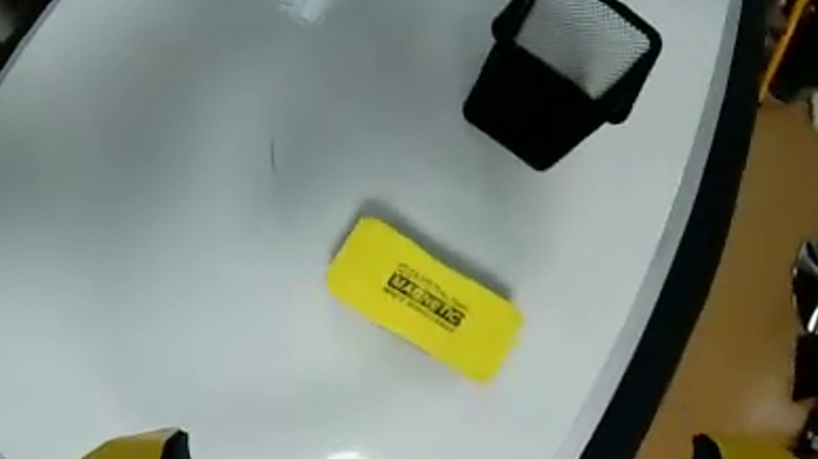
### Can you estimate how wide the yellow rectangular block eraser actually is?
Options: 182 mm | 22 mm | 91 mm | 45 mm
45 mm

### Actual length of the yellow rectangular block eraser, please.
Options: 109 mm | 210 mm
109 mm

